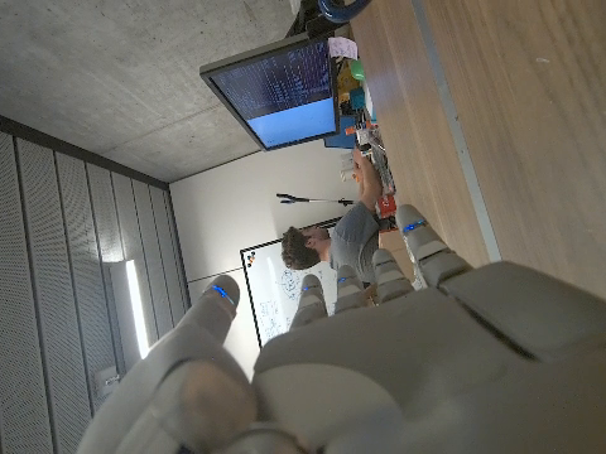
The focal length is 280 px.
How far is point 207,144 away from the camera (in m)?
2.12

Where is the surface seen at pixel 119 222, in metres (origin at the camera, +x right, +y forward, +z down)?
(-1.302, 1.862, -0.029)

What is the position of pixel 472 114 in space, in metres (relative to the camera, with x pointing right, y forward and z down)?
(0.126, 0.227, -0.077)

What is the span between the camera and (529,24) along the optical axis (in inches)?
6.23

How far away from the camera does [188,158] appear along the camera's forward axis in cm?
225.4

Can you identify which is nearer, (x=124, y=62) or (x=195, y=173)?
(x=124, y=62)

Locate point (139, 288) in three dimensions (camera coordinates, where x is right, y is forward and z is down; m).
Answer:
(-1.177, 1.885, 0.404)

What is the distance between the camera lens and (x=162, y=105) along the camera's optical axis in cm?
156.4

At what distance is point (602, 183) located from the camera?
13.9 centimetres

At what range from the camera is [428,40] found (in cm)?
26.9

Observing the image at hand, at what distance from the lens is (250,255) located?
2136mm

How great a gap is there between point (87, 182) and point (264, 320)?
147.9 centimetres

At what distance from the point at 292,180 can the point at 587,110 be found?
7.470 feet

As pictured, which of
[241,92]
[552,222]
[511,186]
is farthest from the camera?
[241,92]

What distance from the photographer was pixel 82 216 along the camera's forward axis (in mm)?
1596

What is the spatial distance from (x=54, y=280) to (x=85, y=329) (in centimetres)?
29.6

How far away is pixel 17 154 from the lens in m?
1.31

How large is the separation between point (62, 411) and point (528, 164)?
184.7cm

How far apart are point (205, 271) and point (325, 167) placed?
4.415 feet

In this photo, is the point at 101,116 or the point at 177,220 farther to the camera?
the point at 177,220

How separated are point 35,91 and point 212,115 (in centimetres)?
87.2

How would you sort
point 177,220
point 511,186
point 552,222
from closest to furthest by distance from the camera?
point 552,222, point 511,186, point 177,220

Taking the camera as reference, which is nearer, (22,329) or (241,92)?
(241,92)
